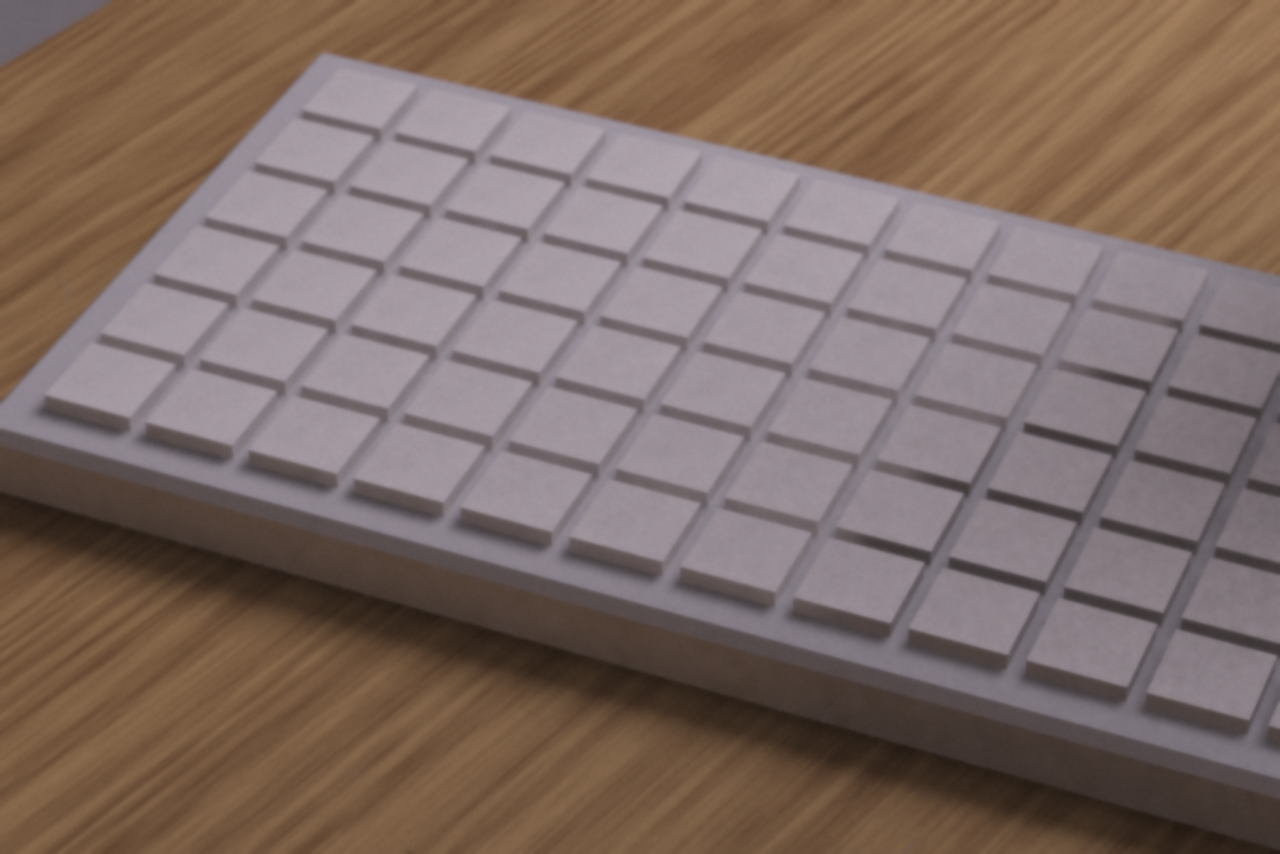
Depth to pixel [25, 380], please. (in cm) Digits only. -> 64.4
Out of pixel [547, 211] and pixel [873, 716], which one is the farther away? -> pixel [547, 211]
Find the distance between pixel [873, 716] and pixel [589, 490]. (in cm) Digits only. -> 6.4
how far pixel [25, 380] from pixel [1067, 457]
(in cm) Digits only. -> 17.5
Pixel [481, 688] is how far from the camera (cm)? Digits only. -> 60.4
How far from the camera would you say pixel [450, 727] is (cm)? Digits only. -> 59.7
